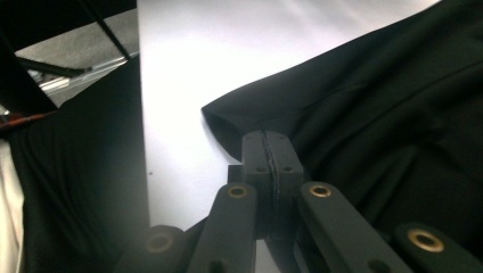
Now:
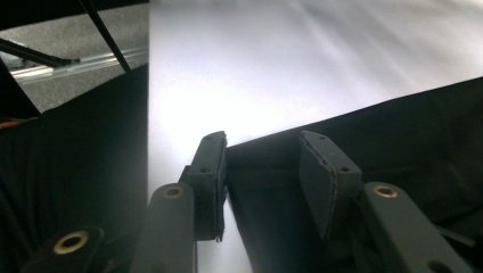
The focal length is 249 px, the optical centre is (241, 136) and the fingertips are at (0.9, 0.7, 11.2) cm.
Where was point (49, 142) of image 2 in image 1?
[69, 127]
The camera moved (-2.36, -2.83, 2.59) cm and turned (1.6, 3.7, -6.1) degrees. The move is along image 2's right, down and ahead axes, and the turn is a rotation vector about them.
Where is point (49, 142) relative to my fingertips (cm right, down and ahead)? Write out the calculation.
Match in image 1: (69, 127)
Lens distortion: small
With the camera's turn undone = (69, 127) rotated by (-1.6, -3.7, 6.1) degrees = (46, 114)
Shift in y = 114 - 142 = -28 px
Pixels from centre = 114 - 136 = -22 px
Depth = (focal length * move down - pixels from centre * move ahead) / shift = (249 * (-2.83) - (-22) * 2.59) / (-28) = (-704.67 - (-56.98)) / (-28) = -647.69 / (-28) = 23.1 cm
Right of the camera ~ -18.0 cm
Down from the camera ~ 0.6 cm
Offset = (right, down, depth) - fingertips = (-18.0, 0.6, 23.1) - (0.9, 0.7, 11.2) = (-18.9, -0.1, 11.9) cm
Between the fingers? no
